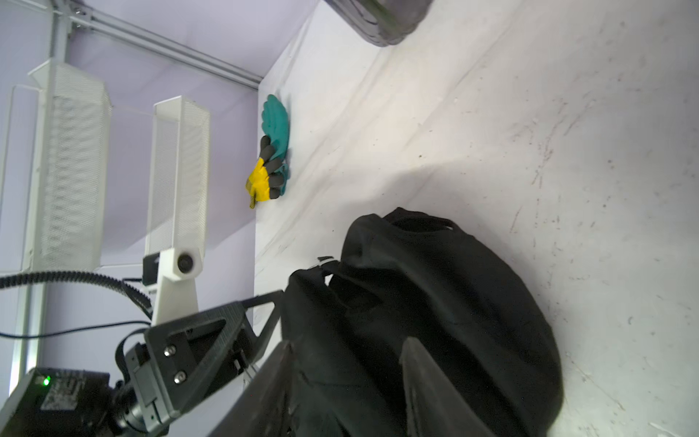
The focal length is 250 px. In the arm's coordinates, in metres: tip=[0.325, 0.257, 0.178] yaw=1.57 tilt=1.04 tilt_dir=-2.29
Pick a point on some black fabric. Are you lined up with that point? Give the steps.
Black fabric: pixel (435, 302)
Going straight down, the gripper lands at: (482, 312)
Error right in the picture ≈ -0.022 m
Error up in the picture ≈ 0.005 m
Picture right, in the arm's axes = (cos(yaw), sin(yaw)) = (cos(1.57), sin(1.57)) = (0.001, 1.000)
Picture up, in the arm's axes = (-sin(yaw), cos(yaw)) = (-1.000, 0.001)
Move = error right · picture right + error up · picture up = -0.022 · (0.001, 1.000) + 0.005 · (-1.000, 0.001) = (-0.005, -0.022) m
New position = tip + move = (0.325, 0.257) + (-0.005, -0.022) = (0.320, 0.235) m
Distance to move = √((-0.005)² + (-0.022)²) = 0.023 m
Lined up (within 0.02 m)? 0.023 ≥ 0.02, so no
